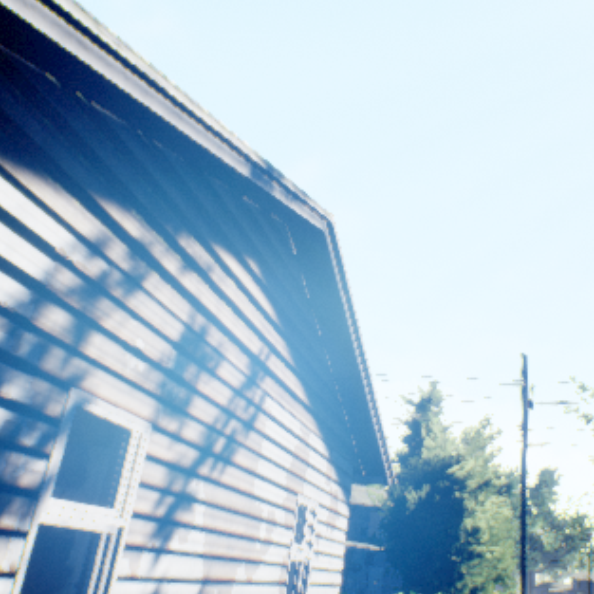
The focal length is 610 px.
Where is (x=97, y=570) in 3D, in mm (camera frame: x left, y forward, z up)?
(1478, 4478, -2046)

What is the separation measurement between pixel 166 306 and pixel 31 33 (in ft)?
7.99

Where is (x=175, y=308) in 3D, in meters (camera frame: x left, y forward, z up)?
(1.03, 5.26, -0.11)

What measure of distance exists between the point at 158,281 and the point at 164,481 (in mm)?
1667

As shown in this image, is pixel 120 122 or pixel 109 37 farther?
pixel 120 122

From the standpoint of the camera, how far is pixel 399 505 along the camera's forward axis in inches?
631

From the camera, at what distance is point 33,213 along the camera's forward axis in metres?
3.72

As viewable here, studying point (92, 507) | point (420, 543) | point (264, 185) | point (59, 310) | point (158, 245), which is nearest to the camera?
point (59, 310)

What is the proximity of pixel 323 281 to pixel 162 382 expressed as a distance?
12.5 ft

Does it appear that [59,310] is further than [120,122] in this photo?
No

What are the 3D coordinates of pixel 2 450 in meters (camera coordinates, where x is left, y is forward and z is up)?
(1.66, 3.47, -0.88)

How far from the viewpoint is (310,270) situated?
8326 millimetres

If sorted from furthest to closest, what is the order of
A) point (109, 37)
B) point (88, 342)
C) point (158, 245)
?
point (158, 245)
point (88, 342)
point (109, 37)

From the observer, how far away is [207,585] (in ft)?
19.0

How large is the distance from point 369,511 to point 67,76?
5184 cm

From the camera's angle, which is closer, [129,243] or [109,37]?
[109,37]

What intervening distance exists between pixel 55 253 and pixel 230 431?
3.02 meters

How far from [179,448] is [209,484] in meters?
0.75

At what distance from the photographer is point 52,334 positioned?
3.86 meters

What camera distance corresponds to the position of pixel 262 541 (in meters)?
7.09

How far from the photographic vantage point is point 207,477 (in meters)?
5.79

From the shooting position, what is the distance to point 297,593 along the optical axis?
867 centimetres

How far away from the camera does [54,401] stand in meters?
3.86
